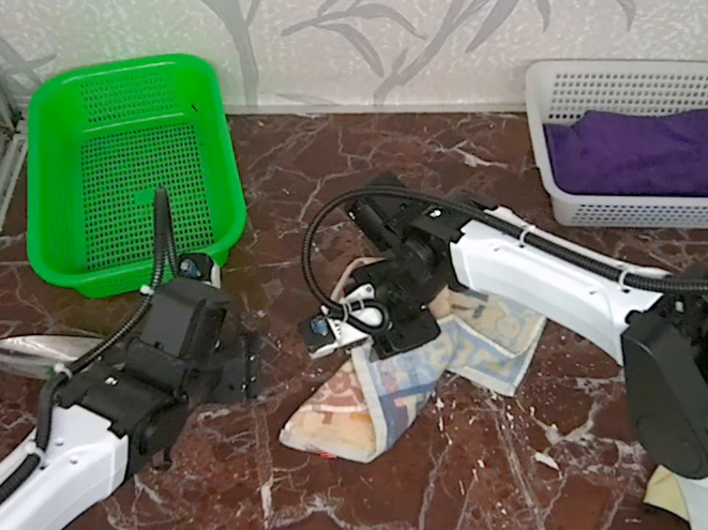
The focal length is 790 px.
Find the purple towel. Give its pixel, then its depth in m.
(686, 150), 1.152 m
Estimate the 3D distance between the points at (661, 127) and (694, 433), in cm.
73.3
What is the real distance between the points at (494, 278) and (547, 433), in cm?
35.0
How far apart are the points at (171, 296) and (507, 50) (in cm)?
73.9
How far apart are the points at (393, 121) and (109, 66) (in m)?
0.44
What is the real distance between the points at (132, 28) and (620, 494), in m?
0.89
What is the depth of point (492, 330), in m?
0.99
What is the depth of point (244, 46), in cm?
119.4
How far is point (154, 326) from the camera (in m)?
0.66
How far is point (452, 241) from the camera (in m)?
0.67
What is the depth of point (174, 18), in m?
1.16
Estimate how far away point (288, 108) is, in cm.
125.8
